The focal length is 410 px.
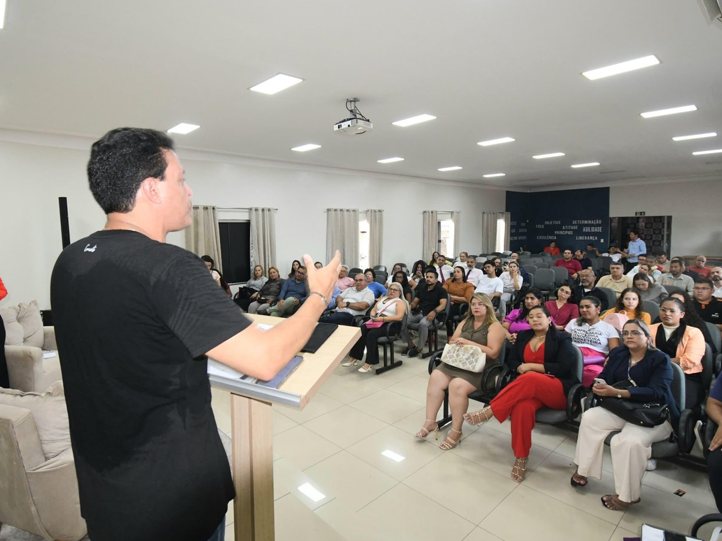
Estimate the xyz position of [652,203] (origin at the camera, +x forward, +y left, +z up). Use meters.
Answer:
(13.64, -9.20, 2.13)

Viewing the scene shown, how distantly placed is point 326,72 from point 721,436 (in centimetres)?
365

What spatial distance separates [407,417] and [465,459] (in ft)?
2.38

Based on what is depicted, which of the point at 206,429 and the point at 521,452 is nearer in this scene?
the point at 206,429

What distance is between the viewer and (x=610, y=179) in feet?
44.1

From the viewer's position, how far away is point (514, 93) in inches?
171

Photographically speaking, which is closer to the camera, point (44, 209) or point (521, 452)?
point (521, 452)

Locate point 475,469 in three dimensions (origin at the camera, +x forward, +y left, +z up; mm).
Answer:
(2973, -805, -1416)

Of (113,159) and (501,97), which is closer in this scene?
(113,159)

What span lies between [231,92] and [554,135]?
4.95 meters

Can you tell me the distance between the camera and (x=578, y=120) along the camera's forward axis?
563 centimetres

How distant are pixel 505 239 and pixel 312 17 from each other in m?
14.1

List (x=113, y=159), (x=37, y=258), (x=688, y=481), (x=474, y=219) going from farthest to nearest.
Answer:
(x=474, y=219) → (x=37, y=258) → (x=688, y=481) → (x=113, y=159)

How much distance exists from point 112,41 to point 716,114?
679 cm

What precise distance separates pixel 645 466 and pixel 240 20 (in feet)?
12.2

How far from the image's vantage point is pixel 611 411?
269 cm

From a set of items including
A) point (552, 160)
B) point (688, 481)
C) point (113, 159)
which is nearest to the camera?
point (113, 159)

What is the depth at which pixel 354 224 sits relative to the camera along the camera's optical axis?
32.8 feet

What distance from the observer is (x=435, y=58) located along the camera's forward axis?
3345mm

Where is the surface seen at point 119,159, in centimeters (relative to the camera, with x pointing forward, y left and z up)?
(78, 48, 22)

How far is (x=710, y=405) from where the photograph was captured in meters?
2.52

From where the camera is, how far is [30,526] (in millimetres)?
1749

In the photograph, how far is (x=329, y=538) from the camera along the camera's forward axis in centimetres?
205
